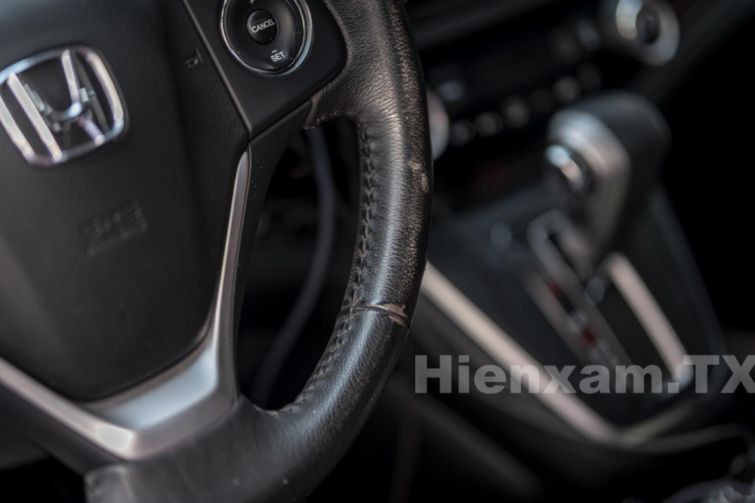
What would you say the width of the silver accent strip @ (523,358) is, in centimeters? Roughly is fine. About 2cm
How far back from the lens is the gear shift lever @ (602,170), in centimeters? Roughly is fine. About 78cm
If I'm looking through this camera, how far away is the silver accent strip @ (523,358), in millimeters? About 789mm
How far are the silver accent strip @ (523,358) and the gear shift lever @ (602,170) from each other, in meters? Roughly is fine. About 0.13m
